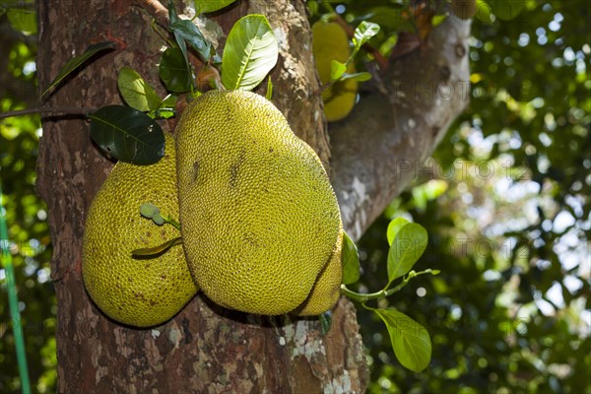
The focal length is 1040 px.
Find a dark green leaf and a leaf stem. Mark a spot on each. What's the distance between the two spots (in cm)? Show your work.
Dark green leaf: pixel (127, 135), depth ≈ 155.1 cm
Leaf stem: pixel (384, 291), depth ≈ 175.9 cm
Offset in the image plane ≈ 47.2 cm
Depth offset = 175.9 − 155.1 = 20.8 cm
Total distance = √(offset in the image plane² + depth offset²) = √(47.2² + 20.8²) = 51.6 cm
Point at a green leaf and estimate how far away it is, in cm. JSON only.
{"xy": [248, 53], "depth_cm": 161.4}
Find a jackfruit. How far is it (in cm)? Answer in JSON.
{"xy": [251, 205], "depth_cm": 138.9}
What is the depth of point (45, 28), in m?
1.86
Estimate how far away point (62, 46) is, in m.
1.81
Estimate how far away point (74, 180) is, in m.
1.71
